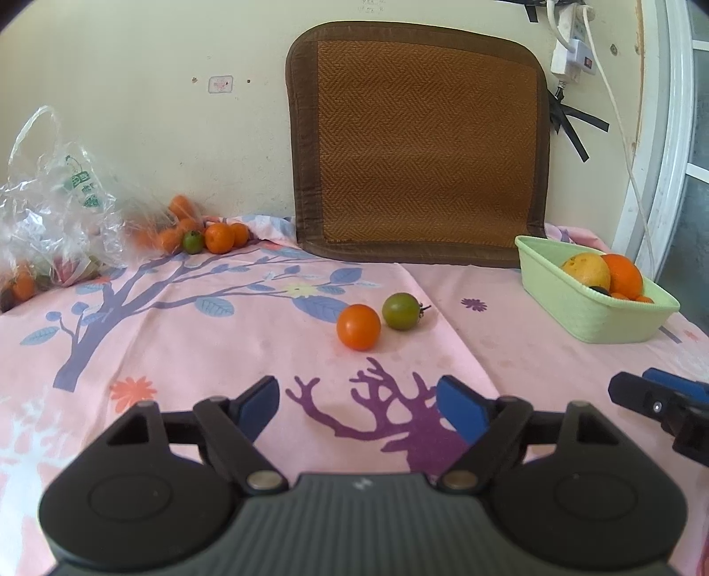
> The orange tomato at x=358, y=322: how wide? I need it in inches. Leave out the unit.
1.2
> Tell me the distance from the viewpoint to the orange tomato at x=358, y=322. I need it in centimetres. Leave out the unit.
21.7
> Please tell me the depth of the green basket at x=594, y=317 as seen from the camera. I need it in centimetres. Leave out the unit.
23.3
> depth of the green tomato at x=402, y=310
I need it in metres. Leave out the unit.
0.240
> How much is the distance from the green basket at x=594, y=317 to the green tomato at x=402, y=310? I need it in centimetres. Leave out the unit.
17.0
